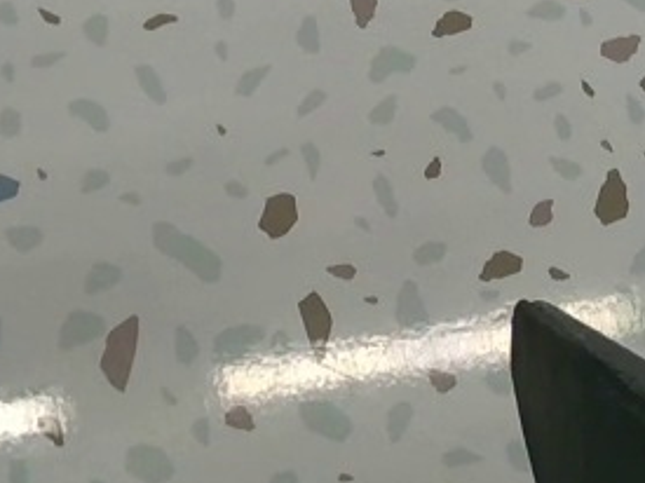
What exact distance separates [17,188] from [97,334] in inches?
2.54

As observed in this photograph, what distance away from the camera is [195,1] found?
376 millimetres

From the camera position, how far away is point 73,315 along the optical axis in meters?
0.340

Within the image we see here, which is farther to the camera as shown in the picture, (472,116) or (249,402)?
(472,116)

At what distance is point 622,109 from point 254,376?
19.5 cm

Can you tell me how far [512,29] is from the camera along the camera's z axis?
15.58 inches

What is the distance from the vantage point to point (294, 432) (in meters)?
0.342

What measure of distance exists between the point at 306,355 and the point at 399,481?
0.057 m

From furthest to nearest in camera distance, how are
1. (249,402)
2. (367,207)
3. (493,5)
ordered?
(493,5)
(367,207)
(249,402)

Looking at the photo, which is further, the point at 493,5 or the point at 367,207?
the point at 493,5

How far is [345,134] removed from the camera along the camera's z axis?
14.67 inches

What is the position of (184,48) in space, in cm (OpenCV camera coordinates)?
(-5.7, -8.0, 37.1)

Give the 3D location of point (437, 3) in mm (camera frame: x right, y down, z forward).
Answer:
(50, -104, 393)

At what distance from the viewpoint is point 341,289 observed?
0.357 metres

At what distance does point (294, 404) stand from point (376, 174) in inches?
3.80

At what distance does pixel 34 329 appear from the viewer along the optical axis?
1.103ft

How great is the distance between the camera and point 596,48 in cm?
40.0

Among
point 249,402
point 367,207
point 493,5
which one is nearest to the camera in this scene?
point 249,402

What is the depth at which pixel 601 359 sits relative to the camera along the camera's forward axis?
11.3 centimetres

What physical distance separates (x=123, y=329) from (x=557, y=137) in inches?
7.67

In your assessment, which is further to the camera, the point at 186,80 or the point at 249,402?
the point at 186,80

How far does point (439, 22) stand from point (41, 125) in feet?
0.567

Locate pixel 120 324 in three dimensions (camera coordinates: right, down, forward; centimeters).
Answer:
(-7.5, 3.1, 34.1)
